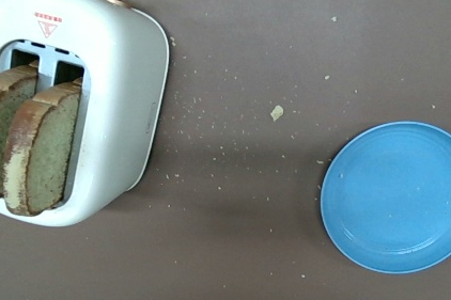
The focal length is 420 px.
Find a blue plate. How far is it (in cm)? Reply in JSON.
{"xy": [402, 187], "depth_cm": 52.5}
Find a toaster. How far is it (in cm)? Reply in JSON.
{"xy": [96, 40], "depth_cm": 35.5}
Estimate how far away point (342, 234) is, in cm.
53.6
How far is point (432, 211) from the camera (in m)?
0.53
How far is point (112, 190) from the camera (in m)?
0.42
